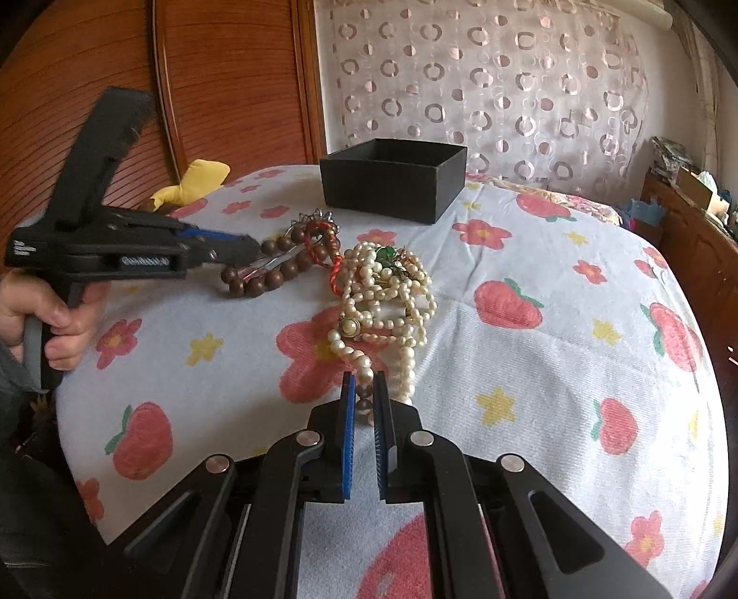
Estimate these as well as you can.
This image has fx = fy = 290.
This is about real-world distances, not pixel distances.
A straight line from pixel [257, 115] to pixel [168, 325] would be 43.7 in long.
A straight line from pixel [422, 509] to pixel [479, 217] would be 10.5 in long.
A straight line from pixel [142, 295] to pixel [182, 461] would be 7.2 in long.
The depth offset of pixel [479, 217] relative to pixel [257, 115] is -26.0 in.
